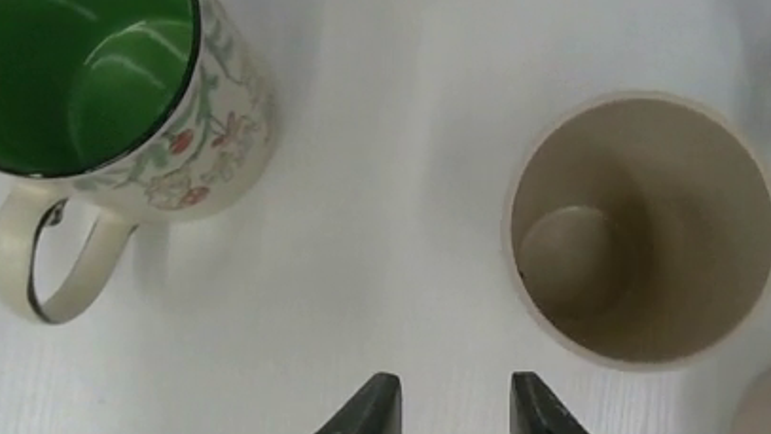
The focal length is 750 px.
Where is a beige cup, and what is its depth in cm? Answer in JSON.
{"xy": [643, 228], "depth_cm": 33.8}
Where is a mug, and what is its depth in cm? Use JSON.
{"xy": [74, 57], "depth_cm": 32.4}
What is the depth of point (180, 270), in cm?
35.1
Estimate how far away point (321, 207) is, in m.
0.35
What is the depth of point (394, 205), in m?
0.35
